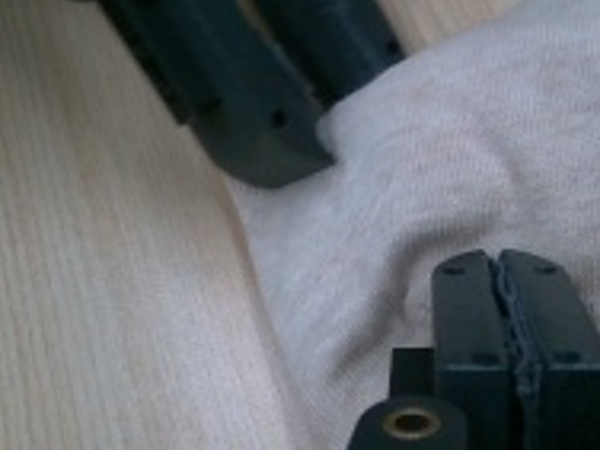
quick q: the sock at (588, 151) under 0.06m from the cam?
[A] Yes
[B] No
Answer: B
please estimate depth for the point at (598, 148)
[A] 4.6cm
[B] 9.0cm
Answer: B
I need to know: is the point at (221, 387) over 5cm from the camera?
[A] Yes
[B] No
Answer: A
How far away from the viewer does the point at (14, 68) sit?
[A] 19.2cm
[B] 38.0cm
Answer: A
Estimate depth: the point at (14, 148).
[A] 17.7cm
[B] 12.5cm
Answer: A
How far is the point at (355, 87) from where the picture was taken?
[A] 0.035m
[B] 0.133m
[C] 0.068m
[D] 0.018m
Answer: B
